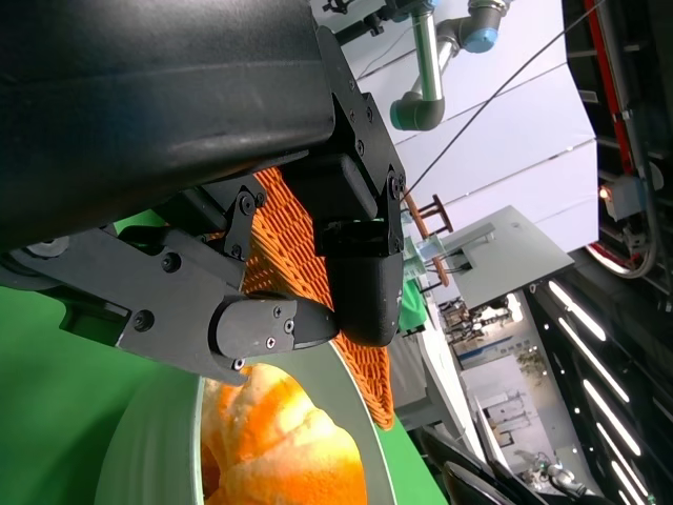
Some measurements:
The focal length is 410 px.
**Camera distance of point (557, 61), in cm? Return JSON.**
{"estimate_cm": 170.2}

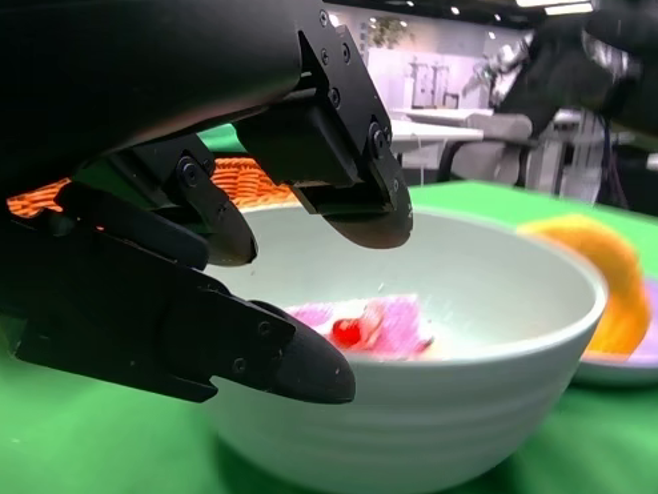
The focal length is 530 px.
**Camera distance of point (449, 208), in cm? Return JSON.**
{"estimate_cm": 72.7}

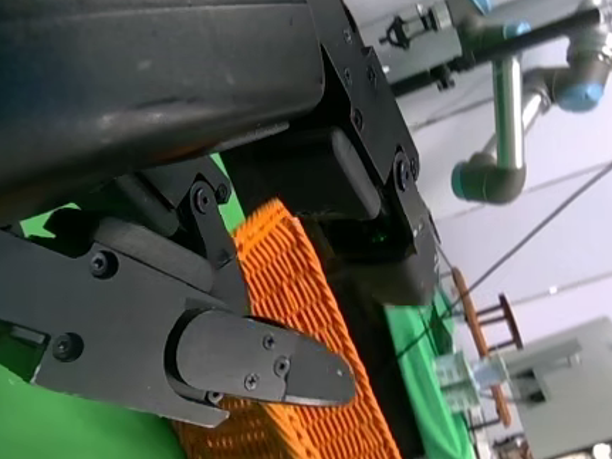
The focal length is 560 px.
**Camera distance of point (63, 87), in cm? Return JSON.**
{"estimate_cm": 5.8}

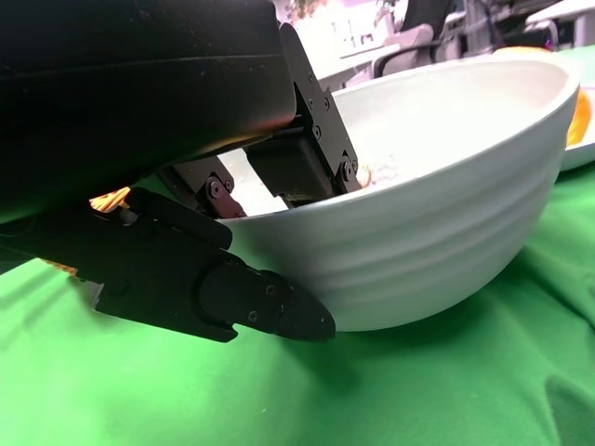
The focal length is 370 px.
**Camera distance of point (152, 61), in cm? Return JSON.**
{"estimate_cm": 7.2}

